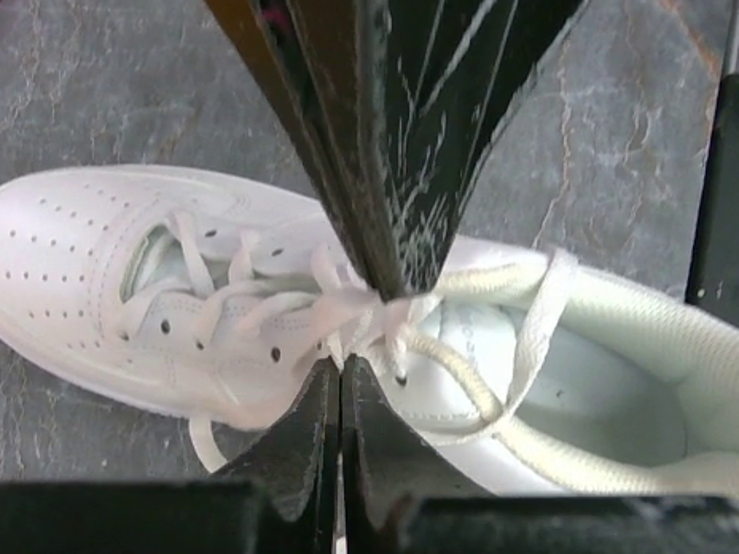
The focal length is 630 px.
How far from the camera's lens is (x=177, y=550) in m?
0.031

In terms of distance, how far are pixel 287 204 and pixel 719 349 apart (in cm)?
14.5

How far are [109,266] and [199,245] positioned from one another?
31mm

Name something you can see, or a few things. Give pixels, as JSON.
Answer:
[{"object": "laces", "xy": [484, 280]}]

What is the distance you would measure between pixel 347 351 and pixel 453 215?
5.5 centimetres

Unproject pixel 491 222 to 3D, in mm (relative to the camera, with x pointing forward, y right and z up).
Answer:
(286, 55, 25)

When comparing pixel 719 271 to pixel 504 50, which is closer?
pixel 504 50

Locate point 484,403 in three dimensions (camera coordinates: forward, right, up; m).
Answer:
(0.152, 0.028, -0.031)

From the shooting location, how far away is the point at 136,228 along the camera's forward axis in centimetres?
20.1

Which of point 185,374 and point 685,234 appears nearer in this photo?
point 185,374

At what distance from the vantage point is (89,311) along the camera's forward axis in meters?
0.198

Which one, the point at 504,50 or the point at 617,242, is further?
the point at 617,242

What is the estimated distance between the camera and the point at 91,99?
28.7 centimetres

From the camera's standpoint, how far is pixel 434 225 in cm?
11.1

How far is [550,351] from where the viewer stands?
0.231 meters

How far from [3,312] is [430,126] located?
17.9 cm

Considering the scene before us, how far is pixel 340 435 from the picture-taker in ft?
0.328

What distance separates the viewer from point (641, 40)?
0.318 m
